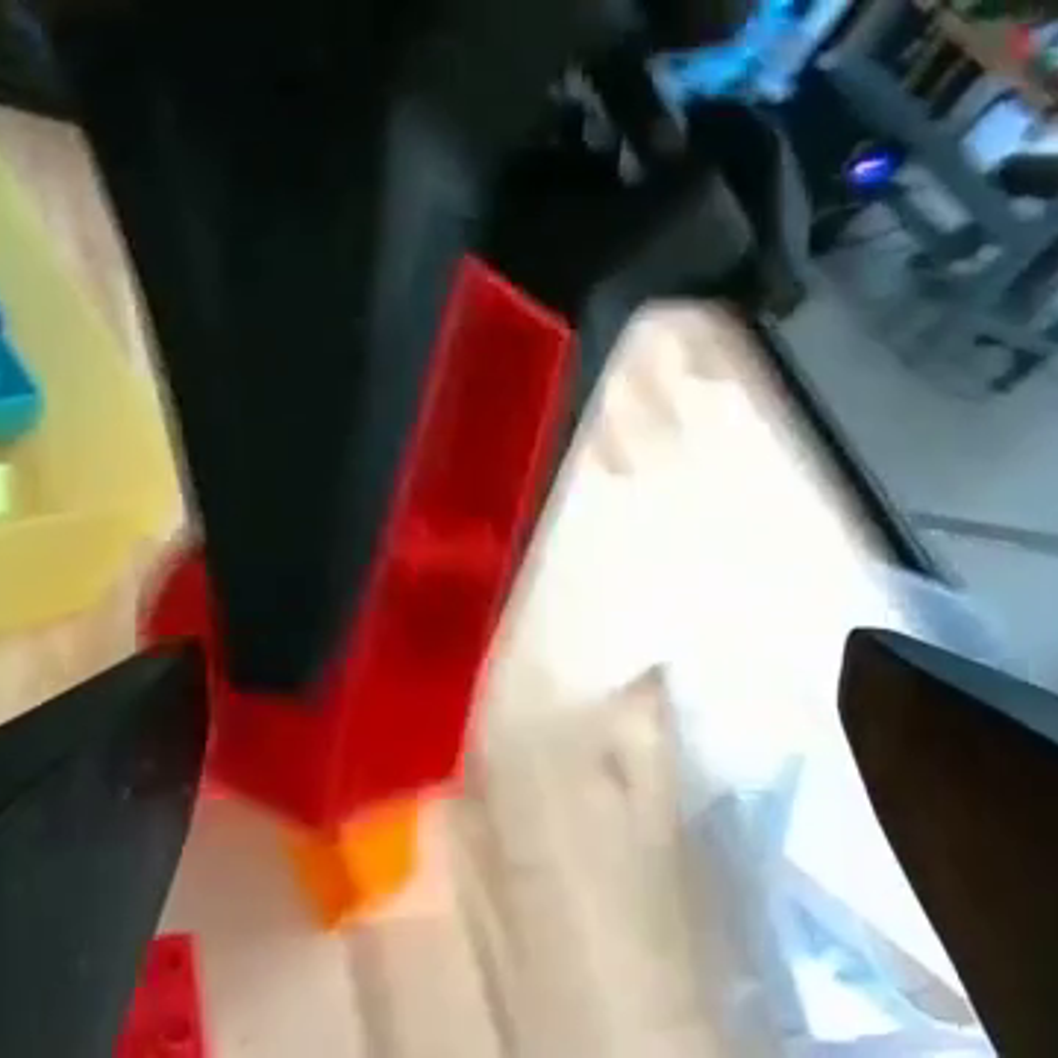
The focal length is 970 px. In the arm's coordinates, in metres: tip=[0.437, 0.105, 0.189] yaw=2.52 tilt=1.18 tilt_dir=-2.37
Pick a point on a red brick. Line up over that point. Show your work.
Red brick: at (442, 559)
Going straight down, the gripper lands: below the picture
Error right in the picture ≈ -0.014 m
Error up in the picture ≈ 0.016 m
Picture right, in the arm's axes = (cos(yaw), sin(yaw)) = (cos(2.52), sin(2.52)) = (-0.813, 0.582)
Picture up, in the arm's axes = (-sin(yaw), cos(yaw)) = (-0.582, -0.813)
Move = error right × picture right + error up × picture up = -0.014 × (-0.813, 0.582) + 0.016 × (-0.582, -0.813) = (0.002, -0.021) m
New position = tip + move = (0.437, 0.105) + (0.002, -0.021) = (0.439, 0.084) m
Length of the move = √(0.002² + (-0.021)²) = 0.021 m
Lined up to begin with (within 0.02 m)? 0.021 ≥ 0.02, so no
